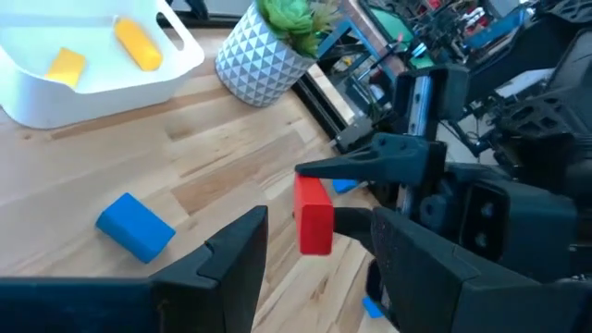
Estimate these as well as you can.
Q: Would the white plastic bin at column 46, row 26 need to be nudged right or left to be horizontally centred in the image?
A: right
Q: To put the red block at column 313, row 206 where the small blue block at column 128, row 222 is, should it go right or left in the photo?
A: left
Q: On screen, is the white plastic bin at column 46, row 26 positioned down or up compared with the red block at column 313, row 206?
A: up
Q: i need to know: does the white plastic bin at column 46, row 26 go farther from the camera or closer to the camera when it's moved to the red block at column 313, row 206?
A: closer
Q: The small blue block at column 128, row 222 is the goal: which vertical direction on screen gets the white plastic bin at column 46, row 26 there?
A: down
